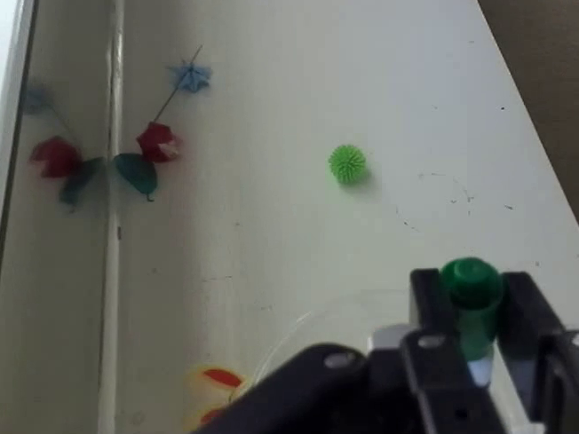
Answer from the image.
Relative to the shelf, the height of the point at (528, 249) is 0.0cm.
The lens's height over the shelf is 52.4cm.
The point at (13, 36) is 28.1cm above the shelf.
